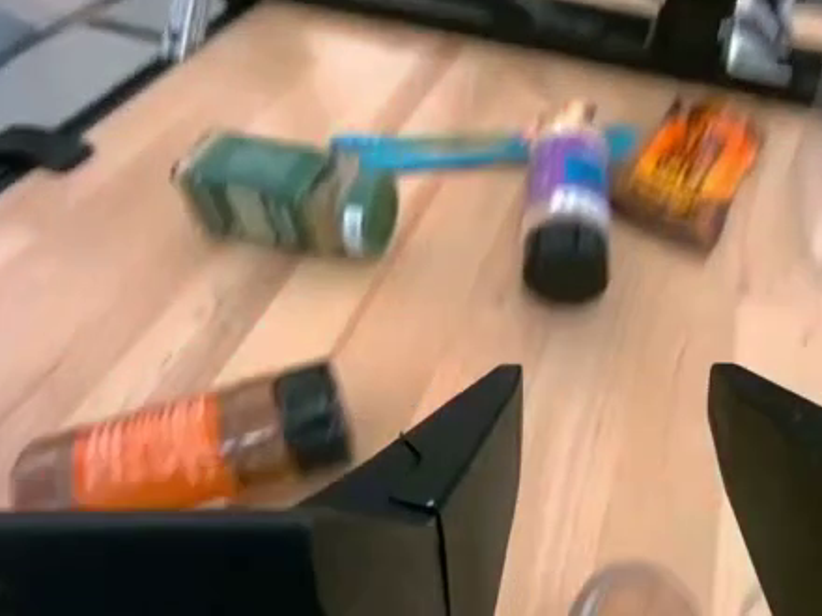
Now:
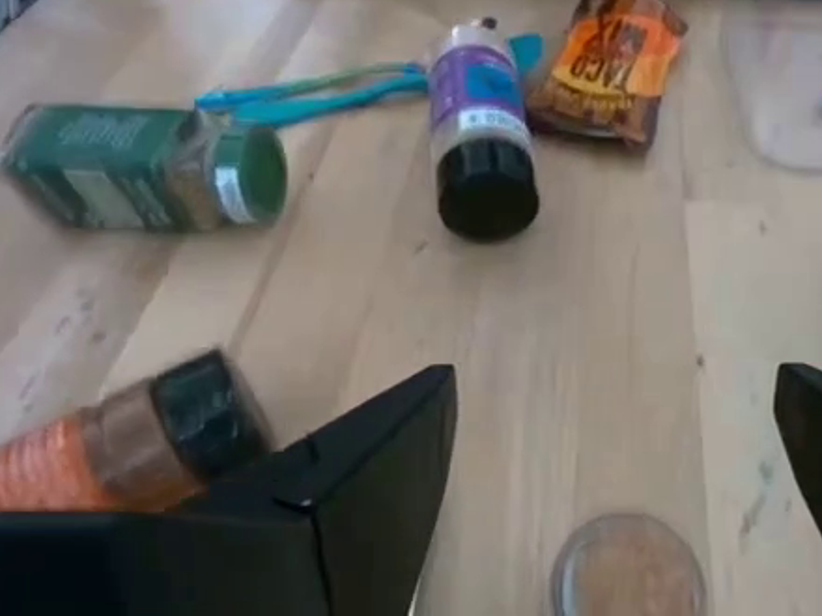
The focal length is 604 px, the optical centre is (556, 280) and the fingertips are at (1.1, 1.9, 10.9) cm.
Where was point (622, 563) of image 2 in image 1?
[634, 610]
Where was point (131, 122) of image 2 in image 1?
[285, 158]
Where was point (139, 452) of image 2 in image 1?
[257, 434]
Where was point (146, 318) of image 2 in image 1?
[264, 321]
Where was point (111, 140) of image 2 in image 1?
[269, 171]
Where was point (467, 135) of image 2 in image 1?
[558, 212]
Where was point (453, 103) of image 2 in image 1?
[549, 182]
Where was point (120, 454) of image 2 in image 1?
[243, 432]
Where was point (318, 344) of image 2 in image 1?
[400, 369]
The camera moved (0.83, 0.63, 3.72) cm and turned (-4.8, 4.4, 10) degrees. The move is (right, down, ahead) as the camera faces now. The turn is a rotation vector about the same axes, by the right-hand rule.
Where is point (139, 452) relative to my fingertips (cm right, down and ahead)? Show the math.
Match in image 1: (257, 434)
Lens distortion: small
Corrected for the turn = (257, 434) rotated by (4.8, -4.4, -10) degrees = (232, 441)
Shift in x = 232 − 139 = 93 px
Pixels from centre = 232 − 556 = -324 px
Depth = (focal length × move right − pixels from centre × move ahead) / shift = (604 × 0.83 − (-324) × 3.72) / 93 = (501.32 − (-1205.28)) / 93 = 1706.6 / 93 = 18.4 cm
Right of the camera ≈ -12.9 cm
Down from the camera ≈ 5.3 cm
Offset = (right, down, depth) − fingertips = (-12.9, 5.3, 18.4) − (1.1, 1.9, 10.9) = (-14.0, 3.4, 7.5) cm
Between the fingers? no
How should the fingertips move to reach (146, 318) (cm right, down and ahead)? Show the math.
Match in image 1: (264, 321)
Lens distortion: small
Corrected for the turn = (264, 321) rotated by (4.8, -4.4, -10) degrees = (214, 327)
Shift in x = 214 − 146 = 68 px
Pixels from centre = 214 − 556 = -342 px
Depth = (focal length × move right − pixels from centre × move ahead) / shift = (604 × 0.83 − (-342) × 3.72) / 68 = (501.32 − (-1272.24)) / 68 = 1773.56 / 68 = 26.1 cm
Right of the camera ≈ -18.0 cm
Down from the camera ≈ 1.6 cm
Offset = (right, down, depth) − fingertips = (-18.0, 1.6, 26.1) − (1.1, 1.9, 10.9) = (-19.1, -0.3, 15.2) cm
Between the fingers? no
